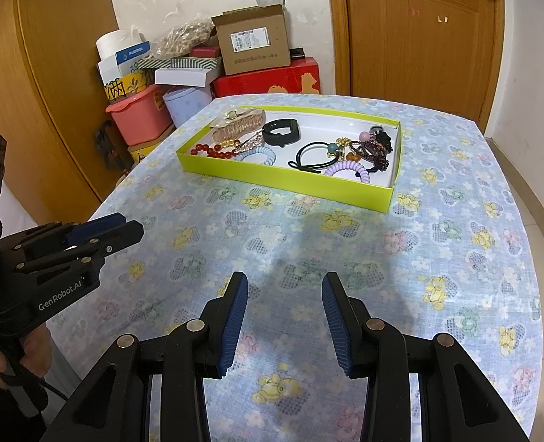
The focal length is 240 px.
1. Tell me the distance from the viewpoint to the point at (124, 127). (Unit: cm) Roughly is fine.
78 centimetres.
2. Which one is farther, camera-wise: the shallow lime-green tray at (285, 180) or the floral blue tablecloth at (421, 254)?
The shallow lime-green tray.
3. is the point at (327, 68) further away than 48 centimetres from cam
Yes.
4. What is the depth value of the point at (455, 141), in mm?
285 millimetres.
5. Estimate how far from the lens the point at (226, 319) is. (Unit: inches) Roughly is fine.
3 inches.
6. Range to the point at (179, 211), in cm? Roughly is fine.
27 centimetres.
